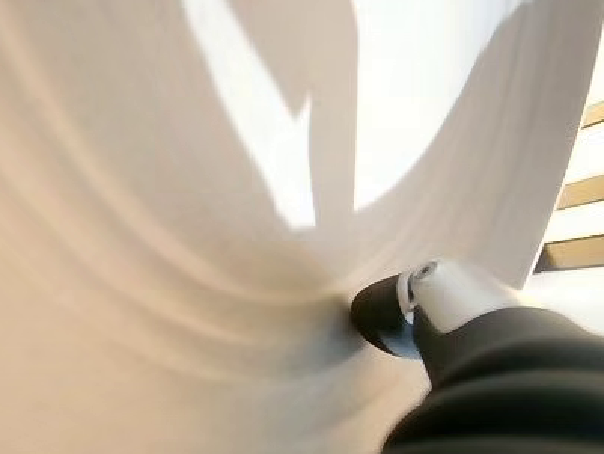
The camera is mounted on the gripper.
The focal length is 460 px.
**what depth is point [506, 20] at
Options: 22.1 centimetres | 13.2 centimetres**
13.2 centimetres

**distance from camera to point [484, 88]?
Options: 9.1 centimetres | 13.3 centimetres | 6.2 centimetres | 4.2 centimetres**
13.3 centimetres

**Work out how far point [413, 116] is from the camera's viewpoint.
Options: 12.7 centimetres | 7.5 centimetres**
12.7 centimetres

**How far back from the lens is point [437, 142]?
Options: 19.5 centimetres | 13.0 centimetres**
13.0 centimetres

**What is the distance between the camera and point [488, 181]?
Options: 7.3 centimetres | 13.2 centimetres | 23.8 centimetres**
13.2 centimetres

